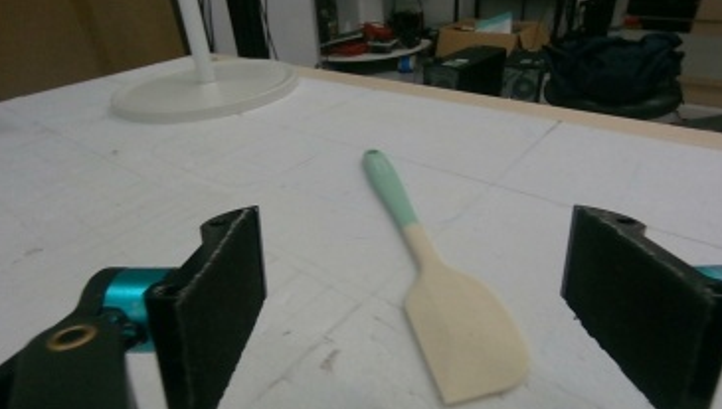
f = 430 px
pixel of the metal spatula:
no metal spatula in view
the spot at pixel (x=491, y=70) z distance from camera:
70.1 inches
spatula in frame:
yes
